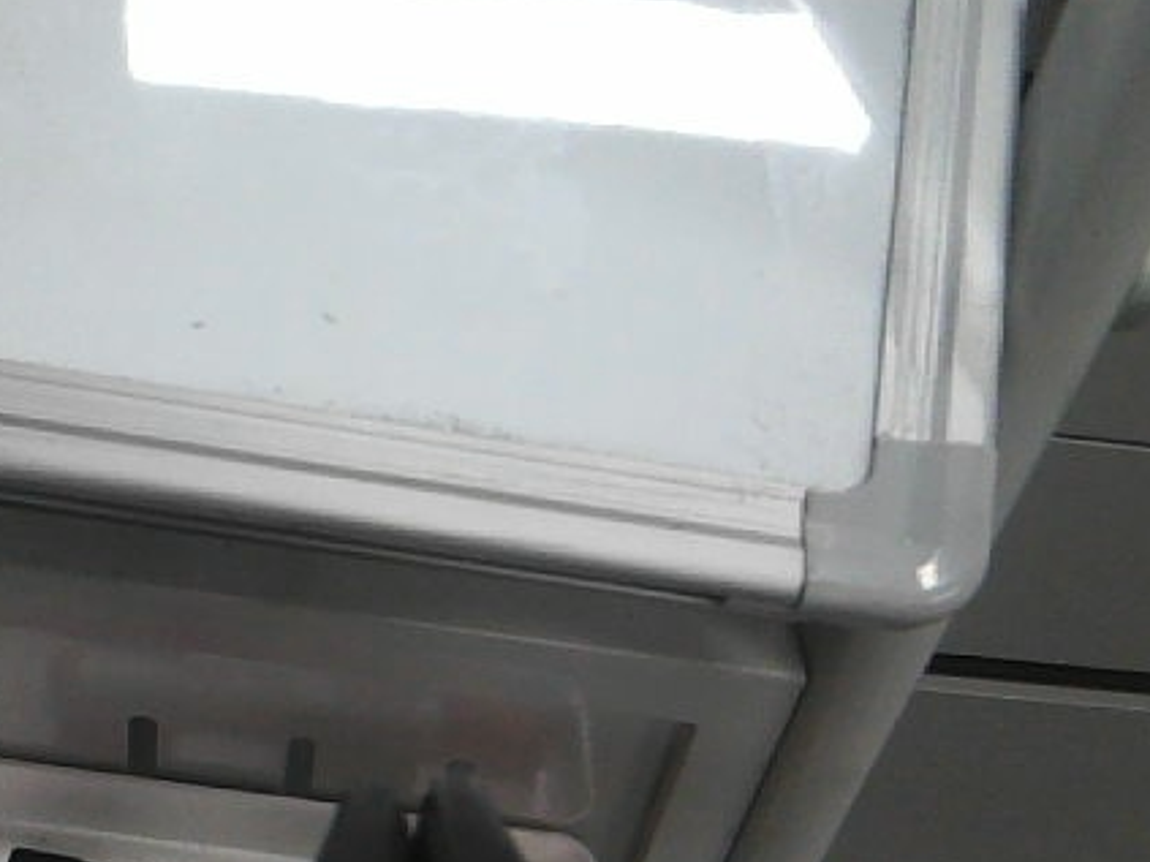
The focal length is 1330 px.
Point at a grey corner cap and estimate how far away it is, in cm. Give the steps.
Position in the image: (895, 547)
Opposite edges: (804, 526), (989, 537)
Apparent size = √((989 − 804)² + (537 − 526)²) = 185 px
Real size ≈ 3.2 cm
Depth = focal length × real size ÷ apparent size = 1330 × 3.2 ÷ 185 = 23.0 cm
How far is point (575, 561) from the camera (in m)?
0.225
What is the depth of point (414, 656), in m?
0.306
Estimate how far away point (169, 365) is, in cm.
22.5
